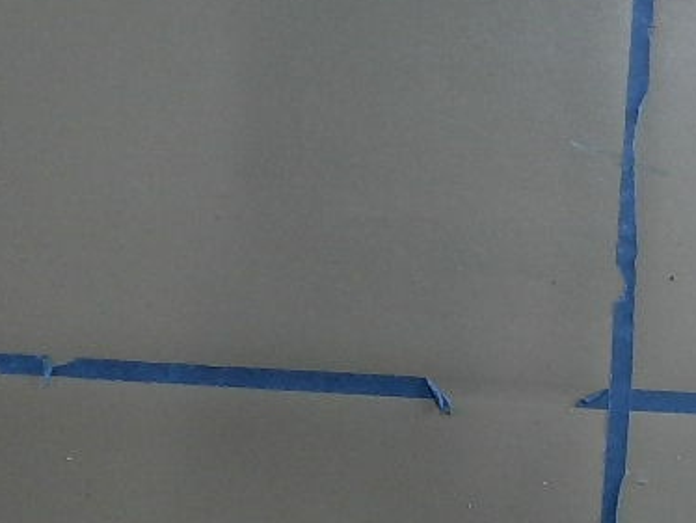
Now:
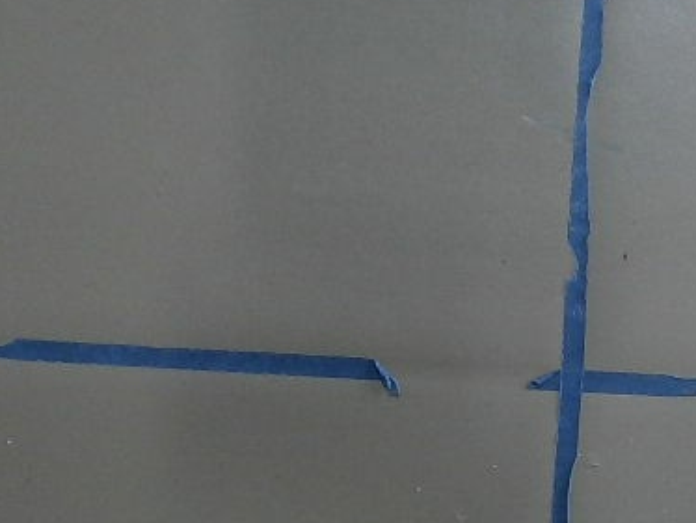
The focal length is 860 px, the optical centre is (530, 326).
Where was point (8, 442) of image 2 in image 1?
[67, 458]
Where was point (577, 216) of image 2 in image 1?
[625, 239]
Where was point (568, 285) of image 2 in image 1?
[616, 306]
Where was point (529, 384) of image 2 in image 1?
[578, 402]
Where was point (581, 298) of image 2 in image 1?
[629, 318]
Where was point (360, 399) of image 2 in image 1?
[412, 416]
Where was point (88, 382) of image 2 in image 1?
[146, 399]
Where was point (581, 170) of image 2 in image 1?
[628, 193]
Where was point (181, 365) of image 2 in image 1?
[237, 383]
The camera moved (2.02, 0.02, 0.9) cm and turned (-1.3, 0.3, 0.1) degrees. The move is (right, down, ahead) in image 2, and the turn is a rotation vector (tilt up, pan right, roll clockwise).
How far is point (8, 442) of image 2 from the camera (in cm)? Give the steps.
Same point in image 1: (67, 458)
Lens distortion: small
Without the rotation = (67, 458) rotated by (1.3, -0.3, -0.1) degrees = (63, 439)
Disparity in x = 63 - 8 = 55 px
Pixels from centre = 63 - 530 = -467 px
Depth = (focal length * move right - pixels from centre * move ahead) / disparity = (860 * 2.02 - (-467) * 0.9) / 55 = (1737.2 - (-420.3)) / 55 = 2157.5 / 55 = 39.2 cm
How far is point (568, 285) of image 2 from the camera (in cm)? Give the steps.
Same point in image 1: (616, 306)
Lens distortion: small
Without the rotation = (616, 306) rotated by (1.3, -0.3, -0.1) degrees = (611, 286)
Disparity in x = 611 - 568 = 43 px
Pixels from centre = 611 - 530 = 81 px
Depth = (focal length * move right - pixels from centre * move ahead) / disparity = (860 * 2.02 - 81 * 0.9) / 43 = (1737.2 - 72.9) / 43 = 1664.3 / 43 = 38.7 cm
